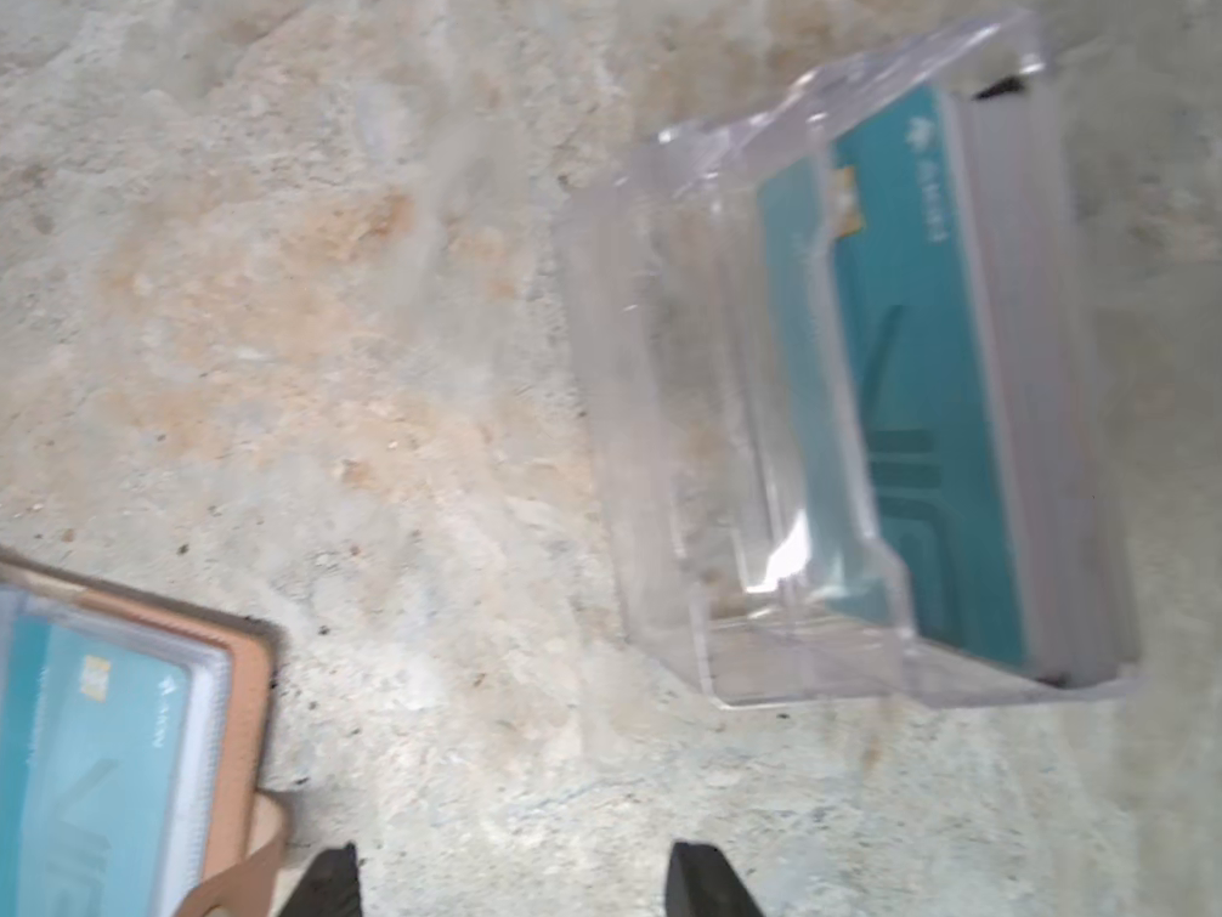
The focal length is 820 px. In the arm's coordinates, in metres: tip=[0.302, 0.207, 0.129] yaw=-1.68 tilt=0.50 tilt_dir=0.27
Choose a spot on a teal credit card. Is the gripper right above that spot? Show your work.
Teal credit card: pixel (95, 703)
Where the gripper would land: (592, 642)
Offset right in the picture ≈ -0.136 m
Offset up in the picture ≈ -0.019 m
Picture right, in the arm's axes = (cos(yaw), sin(yaw)) = (cos(-1.68), sin(-1.68)) = (-0.109, -0.994)
Picture up, in the arm's axes = (-sin(yaw), cos(yaw)) = (0.994, -0.109)
Move = offset right × picture right + offset up × picture up = -0.136 × (-0.109, -0.994) + (-0.019) × (0.994, -0.109) = (-0.004, 0.137) m
New position = tip + move = (0.302, 0.207) + (-0.004, 0.137) = (0.298, 0.344) m
Distance to move = √((-0.004)² + 0.137²) = 0.137 m
Lined up (within 0.02 m)? 0.137 ≥ 0.02, so no
